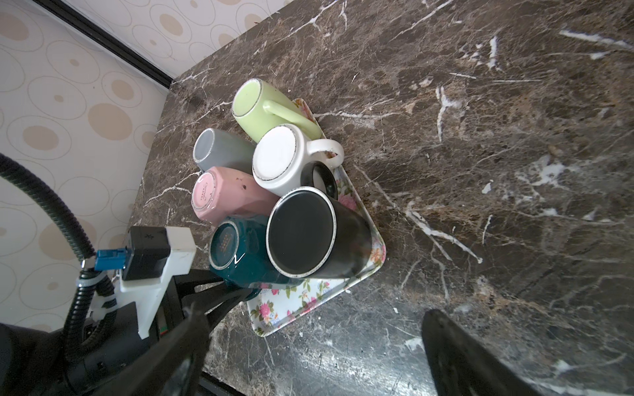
With focus locked on the black mug at 318,234, does the green mug at 263,109 sit behind the focus or in front of the focus? -> behind the focus
If a horizontal line sweeps up the photo from its bottom edge, which would it touch first, the black mug at 318,234 or the white mug at 285,149? -> the black mug
